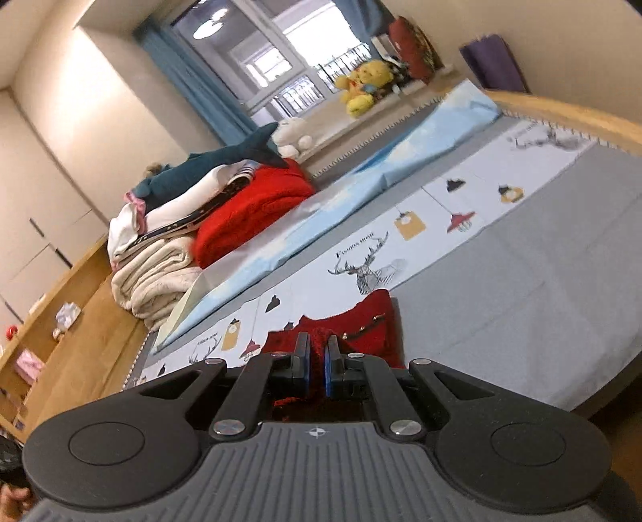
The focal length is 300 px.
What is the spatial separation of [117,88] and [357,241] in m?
1.629

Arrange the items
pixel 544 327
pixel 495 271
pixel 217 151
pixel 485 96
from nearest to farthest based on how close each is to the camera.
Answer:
1. pixel 544 327
2. pixel 495 271
3. pixel 485 96
4. pixel 217 151

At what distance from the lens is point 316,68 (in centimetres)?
187.1

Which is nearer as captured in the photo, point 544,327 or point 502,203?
point 544,327

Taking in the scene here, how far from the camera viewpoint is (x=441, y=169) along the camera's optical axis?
30.59 inches

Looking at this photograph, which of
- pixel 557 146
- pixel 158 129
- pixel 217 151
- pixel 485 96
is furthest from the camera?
pixel 158 129

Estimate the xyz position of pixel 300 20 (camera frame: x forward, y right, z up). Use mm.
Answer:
(1640, -132, 1839)

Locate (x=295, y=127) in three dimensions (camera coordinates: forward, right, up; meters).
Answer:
(1.468, -0.121, 0.765)

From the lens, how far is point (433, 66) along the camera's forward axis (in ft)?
3.822

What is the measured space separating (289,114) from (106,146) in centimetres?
135.1

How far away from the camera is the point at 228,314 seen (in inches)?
39.71

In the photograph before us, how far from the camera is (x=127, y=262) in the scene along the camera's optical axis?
1288 millimetres

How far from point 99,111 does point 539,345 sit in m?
2.120

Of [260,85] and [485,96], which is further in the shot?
[260,85]

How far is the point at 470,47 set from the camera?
91.5 cm

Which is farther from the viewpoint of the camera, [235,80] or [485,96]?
[235,80]

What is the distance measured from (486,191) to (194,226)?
1.141 m

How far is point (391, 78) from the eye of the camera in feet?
4.266

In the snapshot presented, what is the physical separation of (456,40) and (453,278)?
1.280 metres

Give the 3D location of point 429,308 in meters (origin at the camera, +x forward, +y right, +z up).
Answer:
(0.479, 0.186, -0.062)

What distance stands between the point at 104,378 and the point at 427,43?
2.246m

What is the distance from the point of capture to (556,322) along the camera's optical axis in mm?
298

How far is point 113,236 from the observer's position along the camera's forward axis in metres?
1.297
